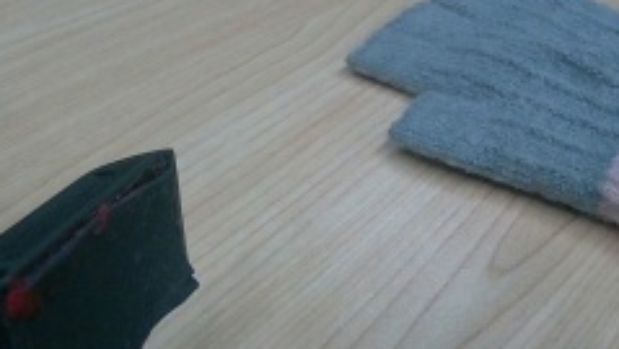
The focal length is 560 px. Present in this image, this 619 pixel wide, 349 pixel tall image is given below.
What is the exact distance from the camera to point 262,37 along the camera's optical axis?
23.6cm

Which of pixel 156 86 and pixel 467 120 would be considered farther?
pixel 156 86

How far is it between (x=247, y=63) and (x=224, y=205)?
7.4 cm

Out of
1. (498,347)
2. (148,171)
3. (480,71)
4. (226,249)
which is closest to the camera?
(148,171)

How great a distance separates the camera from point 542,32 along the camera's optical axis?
0.639 ft

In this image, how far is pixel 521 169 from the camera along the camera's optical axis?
0.152 m

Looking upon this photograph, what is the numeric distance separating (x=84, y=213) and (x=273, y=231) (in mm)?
88

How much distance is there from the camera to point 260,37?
0.236 meters

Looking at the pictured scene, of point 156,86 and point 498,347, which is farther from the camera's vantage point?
point 156,86

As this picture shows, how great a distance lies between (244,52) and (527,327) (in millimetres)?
152

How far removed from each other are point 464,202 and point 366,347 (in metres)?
0.052

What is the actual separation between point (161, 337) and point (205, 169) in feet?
0.188

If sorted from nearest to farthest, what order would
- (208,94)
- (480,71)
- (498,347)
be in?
1. (498,347)
2. (480,71)
3. (208,94)

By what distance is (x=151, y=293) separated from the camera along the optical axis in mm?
89

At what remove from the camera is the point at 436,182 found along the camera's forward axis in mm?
166

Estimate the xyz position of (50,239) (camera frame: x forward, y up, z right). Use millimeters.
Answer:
(71, -7, -30)

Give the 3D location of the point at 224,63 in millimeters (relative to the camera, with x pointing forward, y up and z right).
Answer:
(226, 44, -32)

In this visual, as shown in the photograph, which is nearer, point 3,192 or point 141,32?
point 3,192

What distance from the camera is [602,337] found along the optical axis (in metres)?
0.124

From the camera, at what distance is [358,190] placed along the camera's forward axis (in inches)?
6.63

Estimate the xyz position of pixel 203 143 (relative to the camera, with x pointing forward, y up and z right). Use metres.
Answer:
(0.193, 0.010, -0.034)

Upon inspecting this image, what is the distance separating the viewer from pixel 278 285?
0.489 ft

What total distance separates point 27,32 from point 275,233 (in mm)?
168
